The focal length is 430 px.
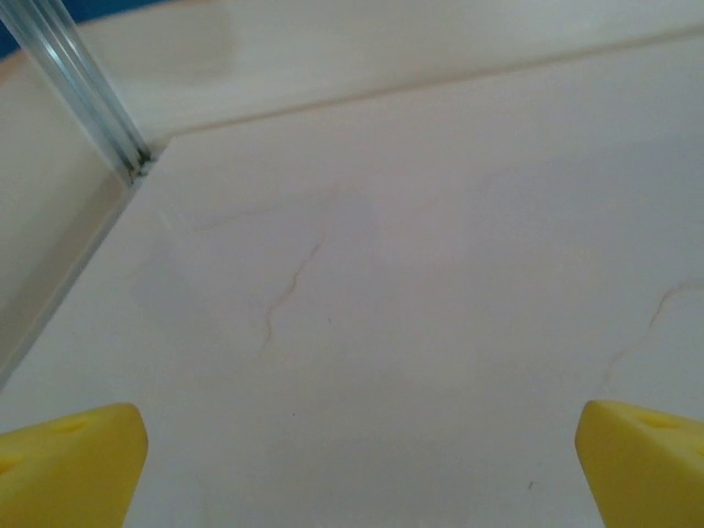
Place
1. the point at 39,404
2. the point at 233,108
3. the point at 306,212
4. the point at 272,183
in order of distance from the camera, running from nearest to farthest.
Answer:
the point at 39,404 < the point at 306,212 < the point at 272,183 < the point at 233,108

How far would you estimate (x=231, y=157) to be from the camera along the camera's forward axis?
1.419ft

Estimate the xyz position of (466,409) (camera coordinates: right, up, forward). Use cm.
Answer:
(5.3, -6.8, 20.2)

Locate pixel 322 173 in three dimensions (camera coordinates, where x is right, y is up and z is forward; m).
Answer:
(-0.026, 0.078, 0.373)

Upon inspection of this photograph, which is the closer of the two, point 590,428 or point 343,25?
point 590,428

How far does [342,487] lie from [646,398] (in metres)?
0.138

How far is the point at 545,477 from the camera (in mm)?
175

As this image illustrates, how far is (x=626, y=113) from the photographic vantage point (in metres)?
0.332

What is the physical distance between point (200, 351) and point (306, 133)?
252 mm

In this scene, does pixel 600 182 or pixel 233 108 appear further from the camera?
pixel 233 108

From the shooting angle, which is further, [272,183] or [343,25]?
[343,25]

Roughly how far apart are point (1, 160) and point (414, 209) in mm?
364

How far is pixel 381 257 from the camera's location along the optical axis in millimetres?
285

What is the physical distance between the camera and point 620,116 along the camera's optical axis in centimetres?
33.2

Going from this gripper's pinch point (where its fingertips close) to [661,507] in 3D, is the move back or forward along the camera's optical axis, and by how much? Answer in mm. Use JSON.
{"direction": "back", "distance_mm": 24}

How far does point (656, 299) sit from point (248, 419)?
0.218 metres

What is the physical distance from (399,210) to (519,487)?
0.635ft

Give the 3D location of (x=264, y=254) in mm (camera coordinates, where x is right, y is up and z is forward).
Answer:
(-64, 6, 315)

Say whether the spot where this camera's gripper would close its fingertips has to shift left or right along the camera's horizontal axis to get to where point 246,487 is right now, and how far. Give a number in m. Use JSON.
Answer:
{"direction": "left", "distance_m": 0.051}

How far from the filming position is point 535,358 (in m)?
0.212

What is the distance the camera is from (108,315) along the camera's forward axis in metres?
0.308

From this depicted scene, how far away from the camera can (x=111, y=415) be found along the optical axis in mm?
84

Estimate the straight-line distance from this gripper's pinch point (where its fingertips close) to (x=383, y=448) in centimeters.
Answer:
11.7

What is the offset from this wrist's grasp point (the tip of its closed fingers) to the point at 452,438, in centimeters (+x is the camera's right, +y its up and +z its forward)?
(4.3, -4.4, 10.1)

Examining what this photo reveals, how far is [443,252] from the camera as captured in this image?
0.275m

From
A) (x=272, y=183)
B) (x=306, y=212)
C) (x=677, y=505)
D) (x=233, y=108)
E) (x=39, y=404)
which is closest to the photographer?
(x=677, y=505)

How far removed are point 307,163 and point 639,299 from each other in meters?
0.276
